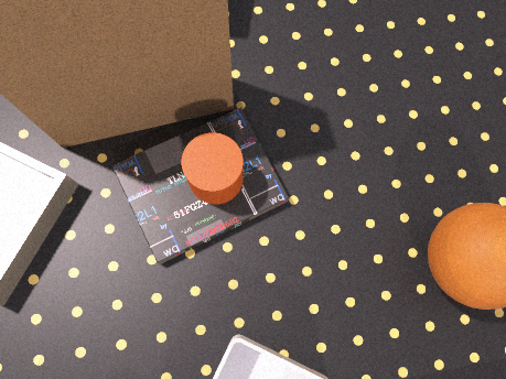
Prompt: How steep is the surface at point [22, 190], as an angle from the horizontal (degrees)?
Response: Approximately 0 deg

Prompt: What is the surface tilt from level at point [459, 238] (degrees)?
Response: Approximately 51 deg

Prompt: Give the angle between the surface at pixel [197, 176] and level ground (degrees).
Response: Approximately 0 deg

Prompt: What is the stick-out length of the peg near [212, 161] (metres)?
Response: Approximately 0.031 m

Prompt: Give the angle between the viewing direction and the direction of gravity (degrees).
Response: Approximately 14 deg

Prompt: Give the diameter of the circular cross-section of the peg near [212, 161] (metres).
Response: Approximately 0.031 m

